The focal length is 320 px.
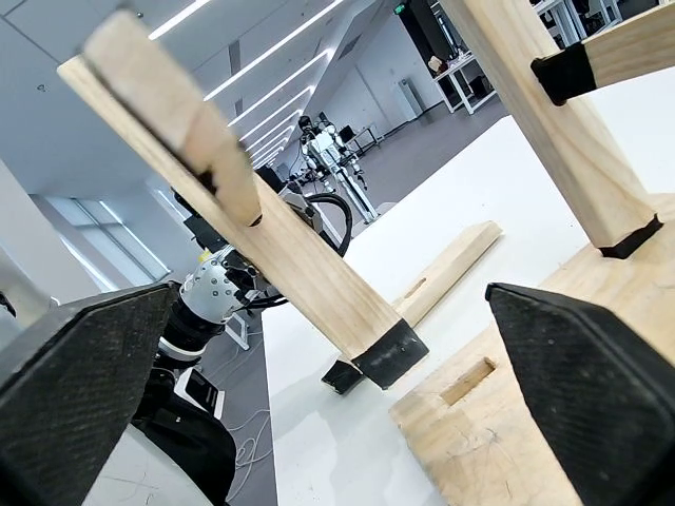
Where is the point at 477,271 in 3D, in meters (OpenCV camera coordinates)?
(0.144, -0.003, 0.320)

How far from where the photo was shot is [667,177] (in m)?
0.253

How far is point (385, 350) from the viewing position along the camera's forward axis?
0.598 ft

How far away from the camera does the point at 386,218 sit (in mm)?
680

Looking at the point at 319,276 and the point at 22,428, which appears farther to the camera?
the point at 319,276

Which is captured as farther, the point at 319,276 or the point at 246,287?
the point at 246,287

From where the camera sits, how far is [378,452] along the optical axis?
0.741 feet

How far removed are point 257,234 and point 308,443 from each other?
0.204 m

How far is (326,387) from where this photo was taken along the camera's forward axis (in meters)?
0.330

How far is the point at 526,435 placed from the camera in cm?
14.8

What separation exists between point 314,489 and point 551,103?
295 millimetres

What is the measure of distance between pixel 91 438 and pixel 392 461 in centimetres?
19.8

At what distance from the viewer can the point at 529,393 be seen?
0.077 metres

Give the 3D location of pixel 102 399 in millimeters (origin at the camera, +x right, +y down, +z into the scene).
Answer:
(-47, 25, 66)

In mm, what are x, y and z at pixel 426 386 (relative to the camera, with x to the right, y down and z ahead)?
(61, 74, 210)

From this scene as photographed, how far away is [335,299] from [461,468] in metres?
0.103

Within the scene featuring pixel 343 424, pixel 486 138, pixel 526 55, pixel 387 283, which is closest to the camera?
pixel 526 55

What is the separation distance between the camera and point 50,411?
53mm

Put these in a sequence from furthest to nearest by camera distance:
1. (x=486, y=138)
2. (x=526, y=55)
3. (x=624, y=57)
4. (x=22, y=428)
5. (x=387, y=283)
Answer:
(x=486, y=138)
(x=387, y=283)
(x=526, y=55)
(x=624, y=57)
(x=22, y=428)

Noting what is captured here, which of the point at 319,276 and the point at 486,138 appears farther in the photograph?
the point at 486,138

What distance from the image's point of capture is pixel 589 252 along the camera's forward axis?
212 mm

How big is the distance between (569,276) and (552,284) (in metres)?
0.010
